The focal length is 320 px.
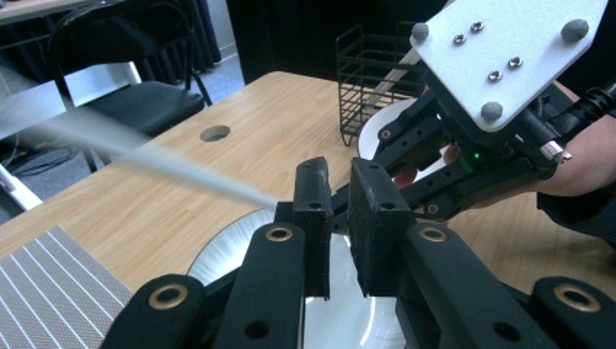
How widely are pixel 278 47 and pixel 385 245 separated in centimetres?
156.9

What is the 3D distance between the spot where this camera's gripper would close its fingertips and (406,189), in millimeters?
80

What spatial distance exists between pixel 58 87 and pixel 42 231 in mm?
564

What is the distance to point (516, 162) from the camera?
0.15m

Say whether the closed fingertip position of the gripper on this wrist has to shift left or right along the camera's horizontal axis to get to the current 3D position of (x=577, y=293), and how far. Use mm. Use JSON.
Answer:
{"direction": "right", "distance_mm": 36}

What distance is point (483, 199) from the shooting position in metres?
0.16

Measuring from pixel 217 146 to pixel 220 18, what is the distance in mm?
2324

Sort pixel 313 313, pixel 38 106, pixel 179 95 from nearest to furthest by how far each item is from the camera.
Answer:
pixel 313 313
pixel 179 95
pixel 38 106

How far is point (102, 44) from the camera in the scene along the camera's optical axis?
78.6 cm

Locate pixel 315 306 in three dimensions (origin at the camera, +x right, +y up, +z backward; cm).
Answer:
(0.8, -11.0, -26.3)

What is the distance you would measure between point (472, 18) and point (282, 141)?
369 mm

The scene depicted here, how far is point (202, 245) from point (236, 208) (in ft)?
0.19

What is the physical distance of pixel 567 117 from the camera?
5.50 inches

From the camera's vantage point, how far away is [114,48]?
0.82 metres

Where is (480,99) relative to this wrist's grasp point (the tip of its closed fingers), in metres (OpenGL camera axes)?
(0.052, 0.034, 0.000)

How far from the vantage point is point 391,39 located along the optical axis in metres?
0.40

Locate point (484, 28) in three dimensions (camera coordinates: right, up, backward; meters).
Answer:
(0.067, 0.055, -0.117)

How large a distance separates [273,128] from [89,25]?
1.902 ft

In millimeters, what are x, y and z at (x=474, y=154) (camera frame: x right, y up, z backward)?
(84, 10, -158)

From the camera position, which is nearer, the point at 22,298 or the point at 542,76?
the point at 542,76

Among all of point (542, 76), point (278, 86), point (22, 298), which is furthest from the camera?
point (278, 86)

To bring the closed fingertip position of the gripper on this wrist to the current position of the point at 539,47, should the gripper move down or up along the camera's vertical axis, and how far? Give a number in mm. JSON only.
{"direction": "up", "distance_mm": 50}

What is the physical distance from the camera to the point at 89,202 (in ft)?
1.33

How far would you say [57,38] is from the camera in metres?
0.70

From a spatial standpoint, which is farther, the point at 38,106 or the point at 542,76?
the point at 38,106

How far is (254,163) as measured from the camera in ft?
1.44

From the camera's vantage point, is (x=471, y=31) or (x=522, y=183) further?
(x=522, y=183)
